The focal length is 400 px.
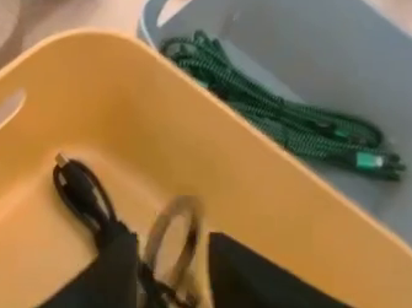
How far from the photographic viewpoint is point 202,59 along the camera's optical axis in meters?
0.26

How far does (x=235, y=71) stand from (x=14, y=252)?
171 millimetres

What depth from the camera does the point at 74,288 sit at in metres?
0.07

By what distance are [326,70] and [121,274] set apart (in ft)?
0.84

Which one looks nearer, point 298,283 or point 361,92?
point 298,283

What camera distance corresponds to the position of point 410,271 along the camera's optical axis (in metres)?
0.18

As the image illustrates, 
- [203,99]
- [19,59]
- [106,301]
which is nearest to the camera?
[106,301]

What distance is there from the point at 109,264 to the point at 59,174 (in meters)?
0.13

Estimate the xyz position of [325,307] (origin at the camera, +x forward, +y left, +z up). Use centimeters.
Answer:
(6.7, -1.9, -2.5)

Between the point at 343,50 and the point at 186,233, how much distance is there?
16.3cm

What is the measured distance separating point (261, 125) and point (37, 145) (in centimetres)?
13.8

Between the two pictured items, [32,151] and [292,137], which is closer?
[32,151]

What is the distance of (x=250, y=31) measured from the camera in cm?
30.6

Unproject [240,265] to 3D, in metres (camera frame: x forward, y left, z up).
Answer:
(0.084, -0.007, -0.023)

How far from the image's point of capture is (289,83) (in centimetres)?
31.6

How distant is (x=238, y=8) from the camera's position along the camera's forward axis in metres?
0.30

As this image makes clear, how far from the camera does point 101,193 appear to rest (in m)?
0.20

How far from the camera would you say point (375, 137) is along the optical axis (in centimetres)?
30.0

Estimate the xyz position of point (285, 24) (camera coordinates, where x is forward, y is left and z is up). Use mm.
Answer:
(292, -53, 89)

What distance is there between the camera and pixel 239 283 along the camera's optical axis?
0.267 ft

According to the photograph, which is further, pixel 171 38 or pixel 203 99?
pixel 171 38

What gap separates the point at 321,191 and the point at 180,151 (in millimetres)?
68

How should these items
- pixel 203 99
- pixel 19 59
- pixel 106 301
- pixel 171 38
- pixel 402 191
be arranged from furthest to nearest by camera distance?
pixel 402 191 > pixel 171 38 > pixel 203 99 > pixel 19 59 > pixel 106 301
